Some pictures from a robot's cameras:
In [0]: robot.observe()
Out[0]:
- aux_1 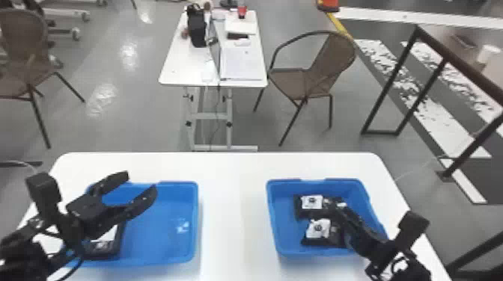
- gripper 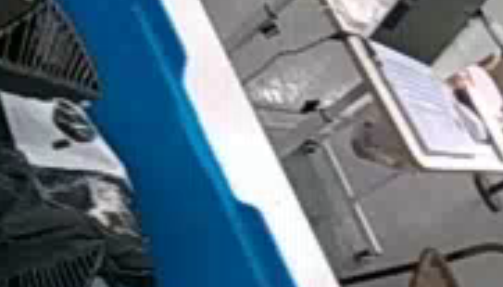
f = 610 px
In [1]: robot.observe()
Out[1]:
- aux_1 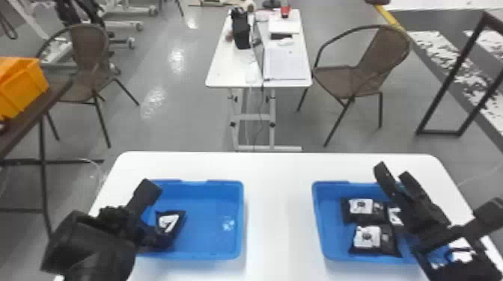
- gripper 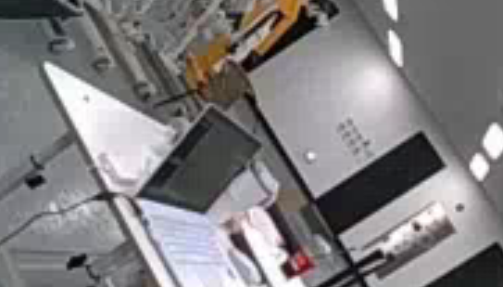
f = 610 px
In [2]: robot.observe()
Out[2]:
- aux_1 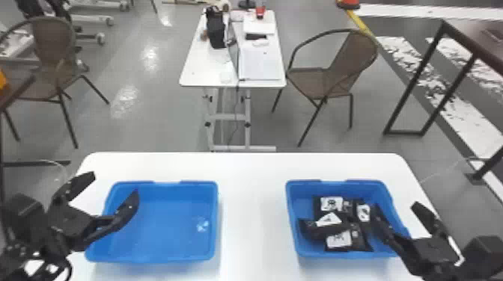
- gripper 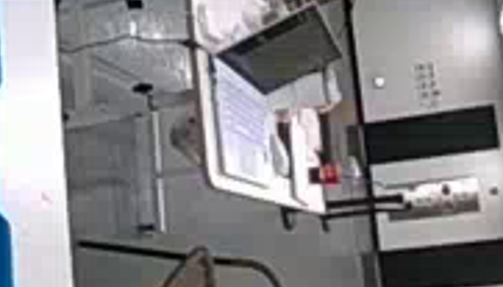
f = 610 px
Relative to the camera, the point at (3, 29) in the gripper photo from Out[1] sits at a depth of 3.1 metres.
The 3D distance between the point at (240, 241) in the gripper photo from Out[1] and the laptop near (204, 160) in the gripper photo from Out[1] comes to 0.5 metres.
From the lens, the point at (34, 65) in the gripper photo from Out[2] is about 0.6 metres away.
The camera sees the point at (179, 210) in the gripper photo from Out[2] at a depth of 2.8 metres.
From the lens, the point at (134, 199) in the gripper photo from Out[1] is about 1.1 metres away.
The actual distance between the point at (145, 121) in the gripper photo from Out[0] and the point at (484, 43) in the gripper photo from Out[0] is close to 1.3 metres.
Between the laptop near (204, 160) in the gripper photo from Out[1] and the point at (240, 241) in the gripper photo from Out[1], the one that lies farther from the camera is the point at (240, 241) in the gripper photo from Out[1].
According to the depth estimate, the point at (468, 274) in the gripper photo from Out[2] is 8.2 metres from the camera.
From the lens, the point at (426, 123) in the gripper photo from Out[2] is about 8.0 metres away.
